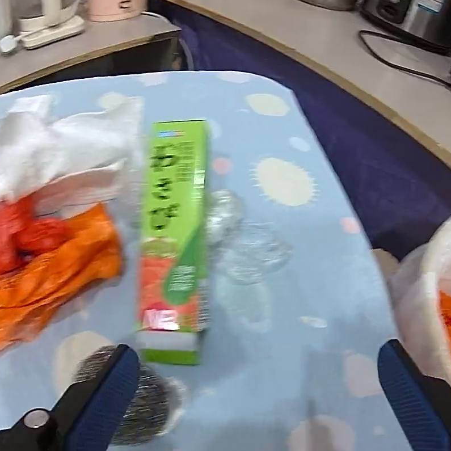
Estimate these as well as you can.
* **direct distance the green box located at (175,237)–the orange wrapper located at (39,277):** 10.4 cm
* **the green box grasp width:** 4.4 cm
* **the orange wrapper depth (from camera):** 21.1 cm
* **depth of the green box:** 22.0 cm
